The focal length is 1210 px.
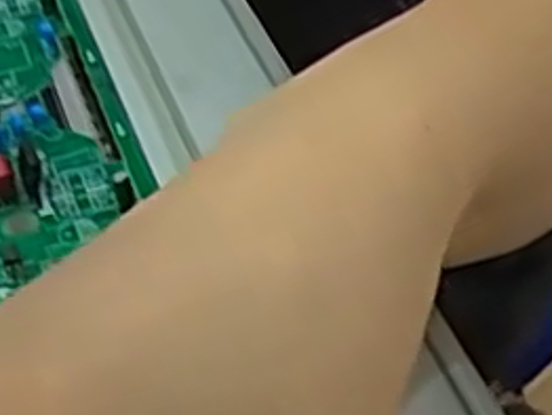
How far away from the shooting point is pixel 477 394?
0.241 meters

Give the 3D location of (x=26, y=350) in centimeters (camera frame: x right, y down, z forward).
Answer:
(-3.5, 2.0, 16.7)

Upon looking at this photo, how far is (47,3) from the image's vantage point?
0.384 meters

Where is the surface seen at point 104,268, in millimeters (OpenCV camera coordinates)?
(-27, 10, 188)

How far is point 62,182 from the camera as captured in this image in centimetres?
32.5

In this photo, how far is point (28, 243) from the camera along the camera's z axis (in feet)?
1.001

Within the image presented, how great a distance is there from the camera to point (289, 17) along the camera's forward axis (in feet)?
2.495

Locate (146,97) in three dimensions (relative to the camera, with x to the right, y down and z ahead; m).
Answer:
(-0.037, -0.031, 0.345)

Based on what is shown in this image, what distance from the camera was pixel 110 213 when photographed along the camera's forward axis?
31.7 cm

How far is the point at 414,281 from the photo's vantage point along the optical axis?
0.196 meters

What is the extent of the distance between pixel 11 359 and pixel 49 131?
181 millimetres

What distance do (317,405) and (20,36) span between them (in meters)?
0.234

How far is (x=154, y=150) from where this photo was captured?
337 millimetres

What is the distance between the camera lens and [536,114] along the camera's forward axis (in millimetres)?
249
